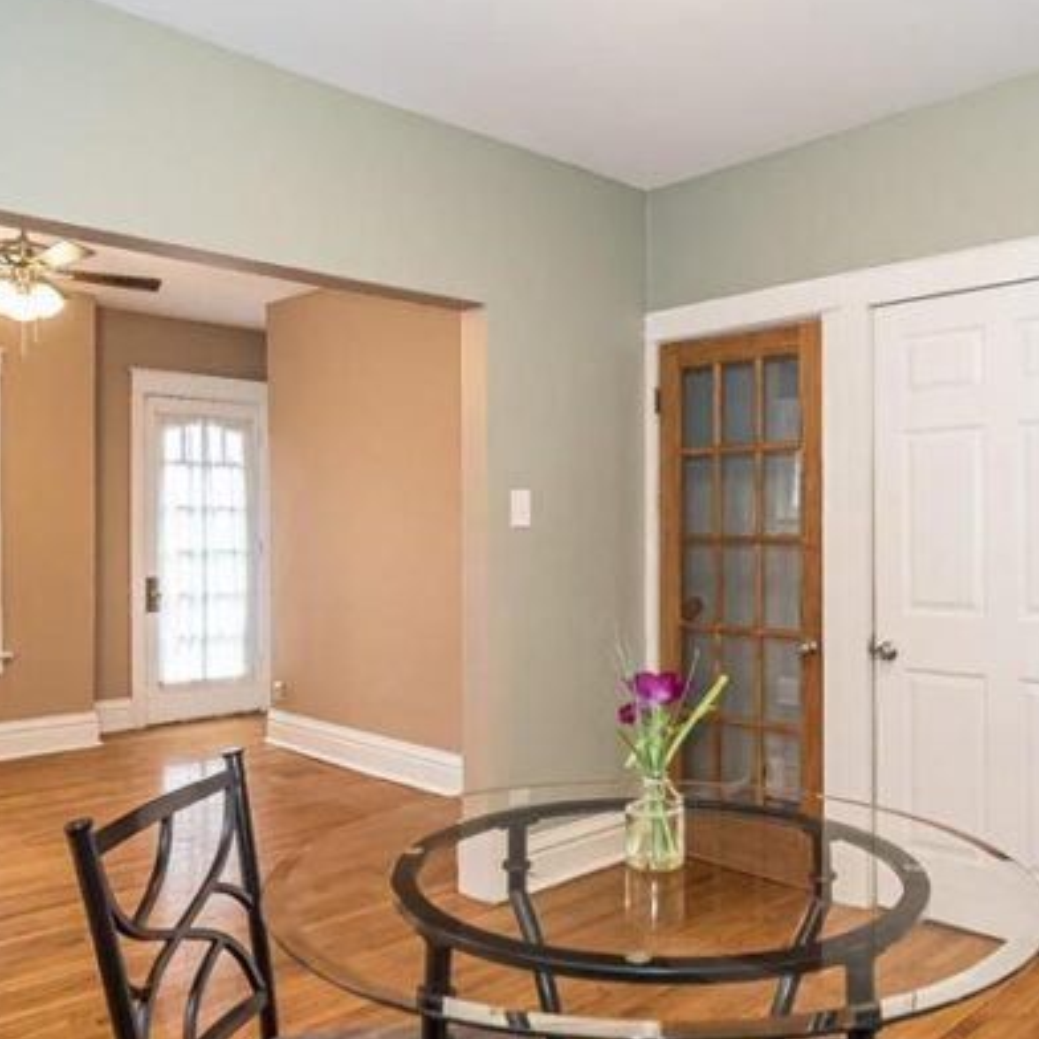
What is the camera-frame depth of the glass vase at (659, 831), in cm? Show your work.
Opposite edges: (655, 778), (655, 873)
Physical span across the view ≈ 17.0 cm
Span in the image = 873 − 778 = 95 px
Focal length ≈ 1030 px
Distance = focal length × physical span ÷ span in the image = 1030 × 17.0 ÷ 95 = 184.3 cm
